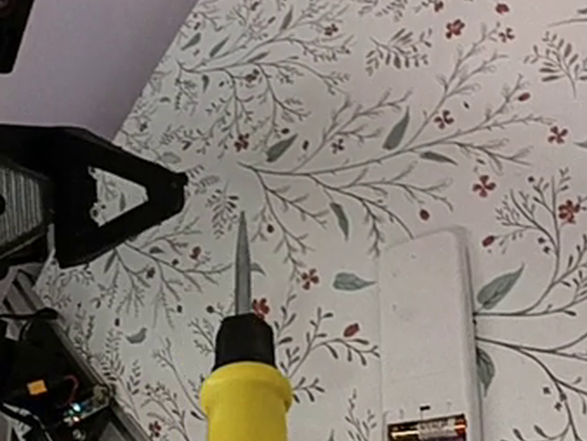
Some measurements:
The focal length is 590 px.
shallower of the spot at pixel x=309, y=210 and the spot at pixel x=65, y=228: the spot at pixel x=65, y=228
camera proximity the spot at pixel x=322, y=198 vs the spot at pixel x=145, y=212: the spot at pixel x=145, y=212
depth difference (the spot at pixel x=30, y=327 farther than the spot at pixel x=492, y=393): 0.301 m
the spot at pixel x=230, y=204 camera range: 0.490 m
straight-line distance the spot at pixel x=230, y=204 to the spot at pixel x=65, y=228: 0.232 m
